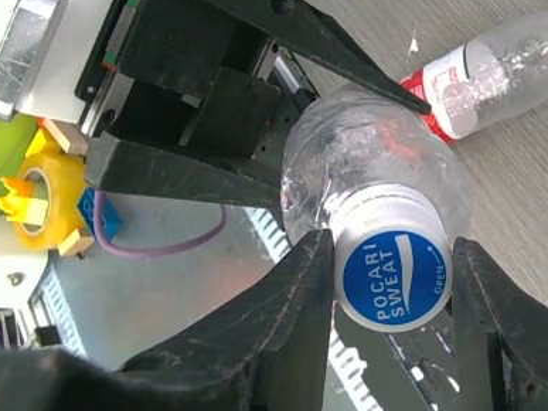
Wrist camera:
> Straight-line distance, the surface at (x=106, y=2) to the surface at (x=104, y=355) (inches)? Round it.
~25 in
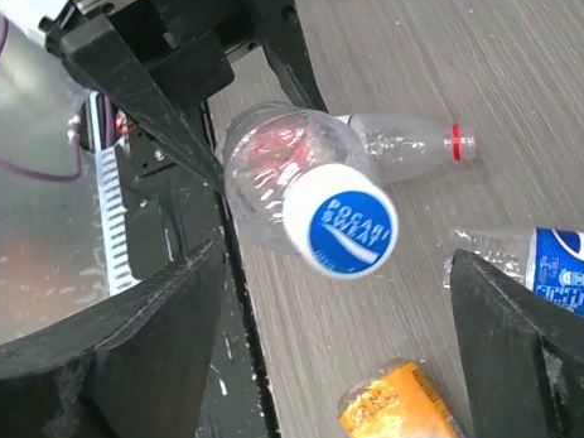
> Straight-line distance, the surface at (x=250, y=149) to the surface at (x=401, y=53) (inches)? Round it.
~15 in
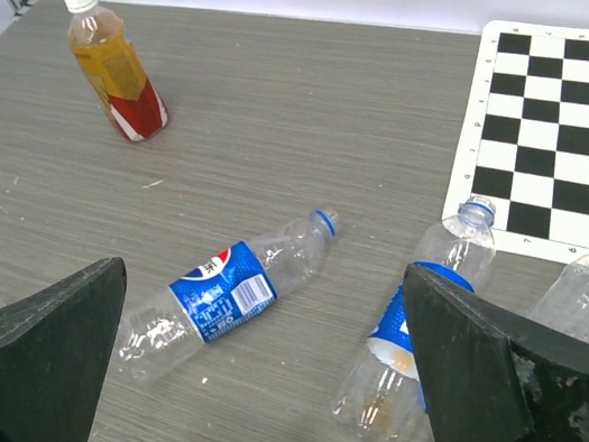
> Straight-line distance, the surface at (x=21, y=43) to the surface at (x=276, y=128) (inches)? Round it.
~19 in
